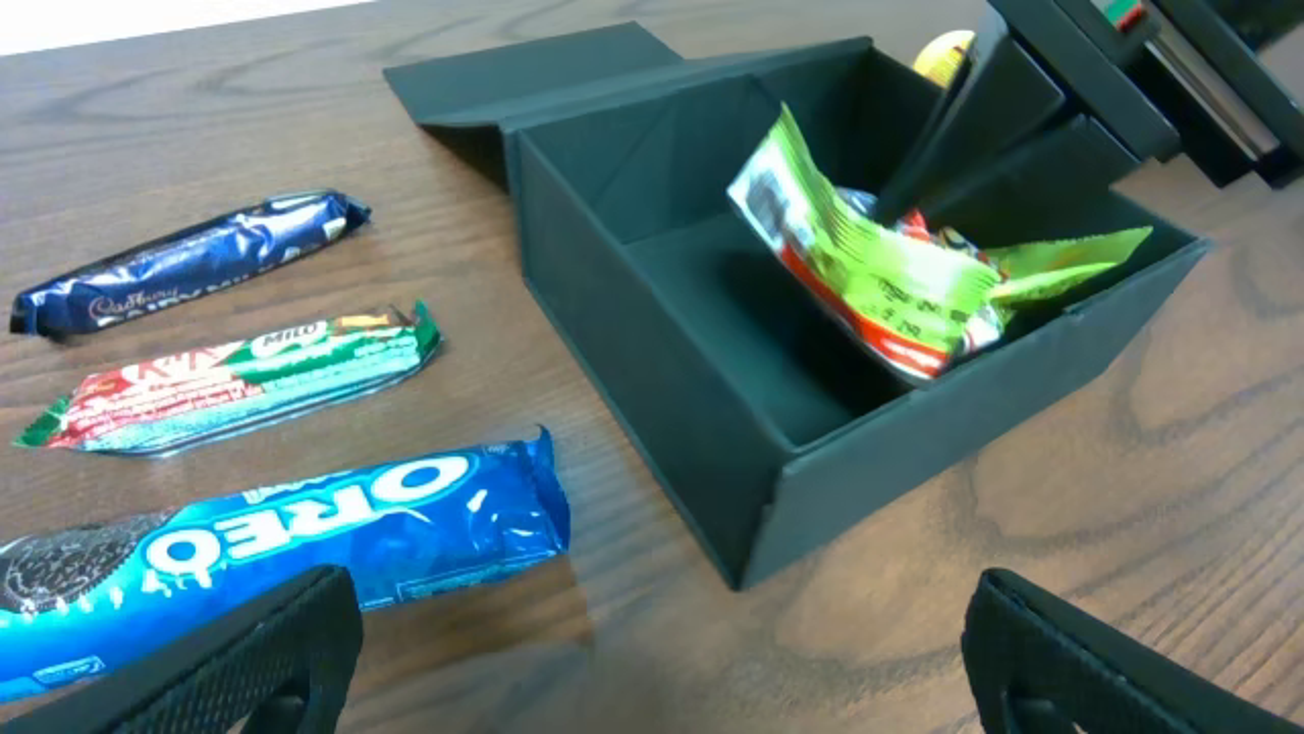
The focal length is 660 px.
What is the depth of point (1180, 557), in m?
0.242
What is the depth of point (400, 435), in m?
0.257
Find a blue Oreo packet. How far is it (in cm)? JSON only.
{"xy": [437, 520], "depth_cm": 19.8}
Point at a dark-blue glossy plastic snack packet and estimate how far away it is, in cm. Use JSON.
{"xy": [210, 255], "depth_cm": 28.9}
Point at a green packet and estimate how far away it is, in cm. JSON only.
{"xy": [188, 398], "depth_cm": 23.7}
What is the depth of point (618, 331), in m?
0.238
